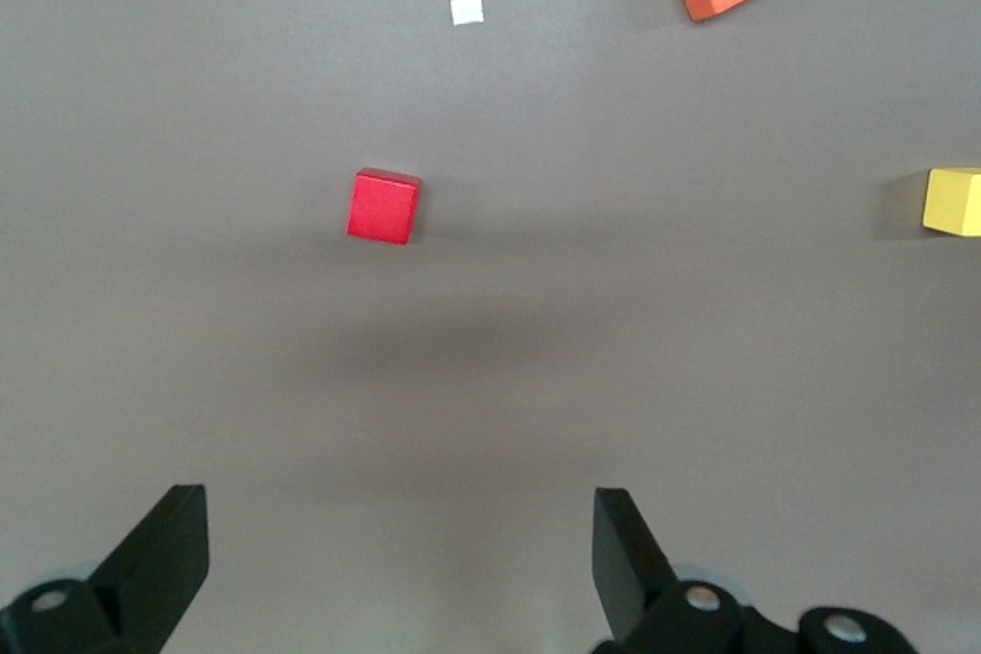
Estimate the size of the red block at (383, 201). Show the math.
Physical span ≈ 5.2 cm
Opposite edges: (377, 238), (389, 172)
Span in the image = √((389 − 377)² + (238 − 172)²) = 67 px
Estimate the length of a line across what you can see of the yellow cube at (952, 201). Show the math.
Physical span ≈ 5.2 cm
Opposite edges: (952, 168), (952, 232)
Span in the image = 232 − 168 = 64 px
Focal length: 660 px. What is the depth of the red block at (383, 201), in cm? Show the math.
Depth = focal length × physical span / span in the image = 660 × 5.2 / 67 = 51.2 cm
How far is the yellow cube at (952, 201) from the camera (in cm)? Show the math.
Depth = focal length × physical span / span in the image = 660 × 5.2 / 64 = 53.6 cm
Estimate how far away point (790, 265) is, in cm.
56.6
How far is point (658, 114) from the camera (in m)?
0.54
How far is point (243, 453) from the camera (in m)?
0.61
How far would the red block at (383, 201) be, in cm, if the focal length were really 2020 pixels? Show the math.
Depth = focal length × physical span / span in the image = 2020 × 5.2 / 67 = 156.8 cm
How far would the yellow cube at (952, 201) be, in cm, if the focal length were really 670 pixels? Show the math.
Depth = focal length × physical span / span in the image = 670 × 5.2 / 64 = 54.4 cm
